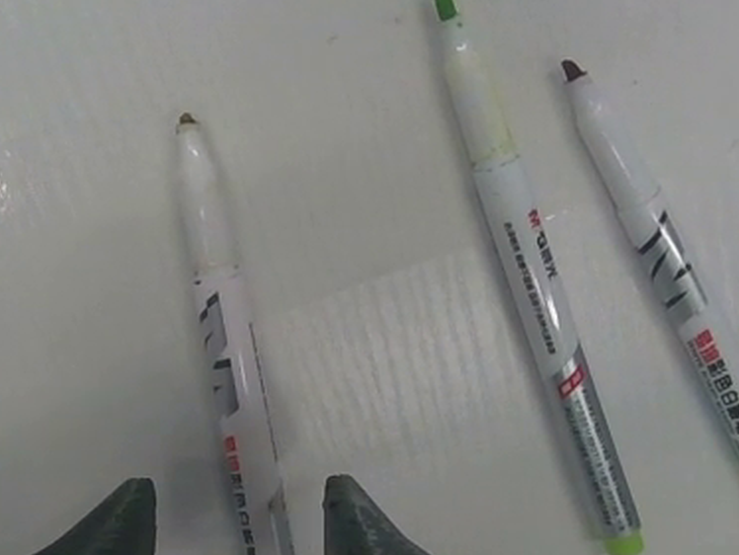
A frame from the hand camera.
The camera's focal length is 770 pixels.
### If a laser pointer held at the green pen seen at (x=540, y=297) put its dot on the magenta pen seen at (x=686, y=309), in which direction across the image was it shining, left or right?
right

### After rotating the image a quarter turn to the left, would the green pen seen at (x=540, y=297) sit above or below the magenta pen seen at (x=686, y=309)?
below

